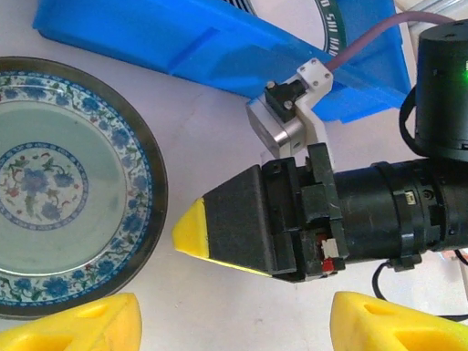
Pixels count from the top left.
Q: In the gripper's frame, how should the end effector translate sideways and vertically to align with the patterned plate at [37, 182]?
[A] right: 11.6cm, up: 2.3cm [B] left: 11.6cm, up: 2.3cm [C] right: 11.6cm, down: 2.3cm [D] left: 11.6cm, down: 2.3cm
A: [D] left: 11.6cm, down: 2.3cm
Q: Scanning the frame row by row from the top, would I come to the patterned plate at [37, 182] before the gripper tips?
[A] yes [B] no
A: [A] yes
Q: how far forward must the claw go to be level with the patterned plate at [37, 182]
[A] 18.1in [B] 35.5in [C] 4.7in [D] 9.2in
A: [C] 4.7in
